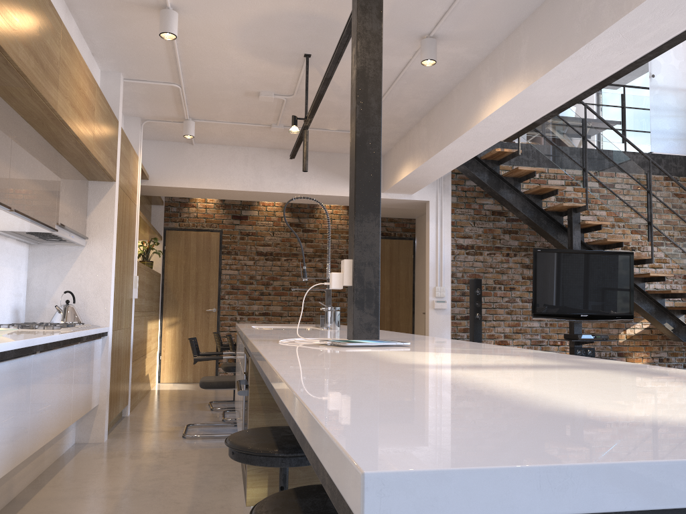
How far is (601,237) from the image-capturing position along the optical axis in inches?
298

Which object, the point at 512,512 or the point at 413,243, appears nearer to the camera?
the point at 512,512

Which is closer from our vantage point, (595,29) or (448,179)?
(595,29)

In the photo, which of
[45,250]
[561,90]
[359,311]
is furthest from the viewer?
[45,250]

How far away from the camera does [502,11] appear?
3.65 meters

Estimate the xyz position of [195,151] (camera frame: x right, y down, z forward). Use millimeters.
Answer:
(-1647, -1284, 6653)

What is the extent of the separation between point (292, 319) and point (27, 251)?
176 inches

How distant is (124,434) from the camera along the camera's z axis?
15.7ft

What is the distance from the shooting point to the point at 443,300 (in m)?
7.07

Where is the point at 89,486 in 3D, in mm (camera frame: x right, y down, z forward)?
(-1441, 1252, 3375)

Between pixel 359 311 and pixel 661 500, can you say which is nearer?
pixel 661 500

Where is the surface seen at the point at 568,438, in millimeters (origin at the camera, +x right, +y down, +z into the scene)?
(195, 148, 513)

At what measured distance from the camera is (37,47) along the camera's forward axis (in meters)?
2.66

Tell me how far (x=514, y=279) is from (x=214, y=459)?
4.58 m

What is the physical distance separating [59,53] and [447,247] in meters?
5.03

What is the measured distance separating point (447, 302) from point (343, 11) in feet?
13.6

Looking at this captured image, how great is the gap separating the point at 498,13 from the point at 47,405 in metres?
3.46

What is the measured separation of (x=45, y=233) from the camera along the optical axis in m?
3.95

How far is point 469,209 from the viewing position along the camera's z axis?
7.25 metres

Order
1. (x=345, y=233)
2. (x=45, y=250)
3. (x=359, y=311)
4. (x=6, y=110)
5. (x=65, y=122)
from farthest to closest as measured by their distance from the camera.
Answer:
(x=345, y=233), (x=45, y=250), (x=65, y=122), (x=6, y=110), (x=359, y=311)

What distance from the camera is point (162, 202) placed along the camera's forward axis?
26.2 feet

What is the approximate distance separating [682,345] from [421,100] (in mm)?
5121

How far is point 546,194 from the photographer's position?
6739 millimetres
